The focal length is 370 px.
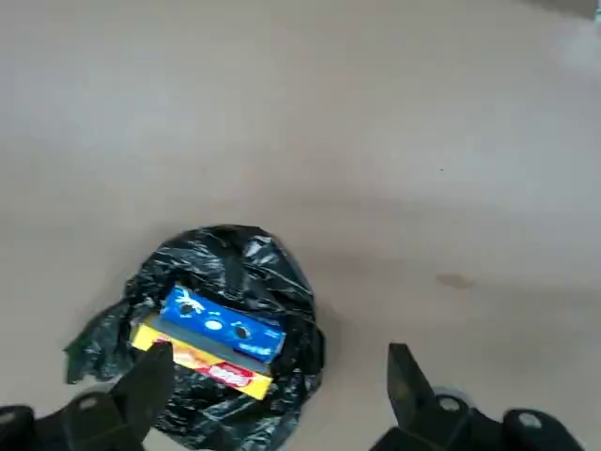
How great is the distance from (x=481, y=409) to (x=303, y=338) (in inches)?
15.63

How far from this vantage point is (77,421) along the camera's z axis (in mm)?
89

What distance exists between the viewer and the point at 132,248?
55.5 centimetres

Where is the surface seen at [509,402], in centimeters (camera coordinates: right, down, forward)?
(40.0, 33.2, 69.6)

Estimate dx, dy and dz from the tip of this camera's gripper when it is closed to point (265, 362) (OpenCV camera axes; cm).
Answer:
(-4.8, 14.9, 39.7)

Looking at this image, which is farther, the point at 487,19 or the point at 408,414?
the point at 487,19

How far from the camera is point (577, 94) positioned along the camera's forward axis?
59.4 centimetres

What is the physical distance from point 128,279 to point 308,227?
0.291m

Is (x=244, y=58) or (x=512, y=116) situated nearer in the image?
(x=244, y=58)

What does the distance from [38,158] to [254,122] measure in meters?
0.313

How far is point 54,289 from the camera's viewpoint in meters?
0.554

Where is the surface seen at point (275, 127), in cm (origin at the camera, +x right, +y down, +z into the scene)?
(-4.0, -15.5, 54.5)

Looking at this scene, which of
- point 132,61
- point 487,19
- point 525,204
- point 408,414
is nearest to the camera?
point 408,414

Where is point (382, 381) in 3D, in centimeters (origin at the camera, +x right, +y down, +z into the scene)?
(14.5, 27.1, 65.4)

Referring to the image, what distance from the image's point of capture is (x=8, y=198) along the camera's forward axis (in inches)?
20.51

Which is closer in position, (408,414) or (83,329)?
(408,414)

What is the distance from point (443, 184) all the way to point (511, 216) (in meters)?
0.139

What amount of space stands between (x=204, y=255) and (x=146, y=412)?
1.181 ft

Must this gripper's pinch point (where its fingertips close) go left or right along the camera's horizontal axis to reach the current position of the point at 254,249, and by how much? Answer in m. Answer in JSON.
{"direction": "left", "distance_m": 0.063}

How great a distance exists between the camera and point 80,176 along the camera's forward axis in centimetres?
52.6

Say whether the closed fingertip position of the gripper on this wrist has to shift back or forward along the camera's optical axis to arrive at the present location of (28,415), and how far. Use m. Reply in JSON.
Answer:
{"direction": "back", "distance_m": 0.063}

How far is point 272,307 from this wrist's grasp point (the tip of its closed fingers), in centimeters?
35.3

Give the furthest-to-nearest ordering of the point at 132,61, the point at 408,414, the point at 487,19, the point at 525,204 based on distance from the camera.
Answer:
the point at 525,204
the point at 487,19
the point at 132,61
the point at 408,414

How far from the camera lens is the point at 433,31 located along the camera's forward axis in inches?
21.52

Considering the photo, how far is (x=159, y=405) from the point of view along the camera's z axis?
4.94 inches

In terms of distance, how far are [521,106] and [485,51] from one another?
108mm

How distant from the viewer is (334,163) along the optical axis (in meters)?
0.567
